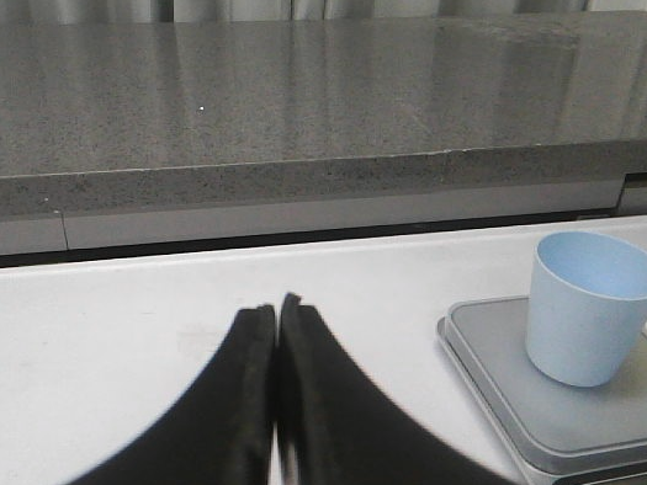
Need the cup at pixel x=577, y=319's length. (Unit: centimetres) 10.1 cm
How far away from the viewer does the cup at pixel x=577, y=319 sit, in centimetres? 36.4 cm
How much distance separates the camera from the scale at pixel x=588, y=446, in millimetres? 359 mm
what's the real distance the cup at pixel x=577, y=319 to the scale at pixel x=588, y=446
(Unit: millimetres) 74 mm
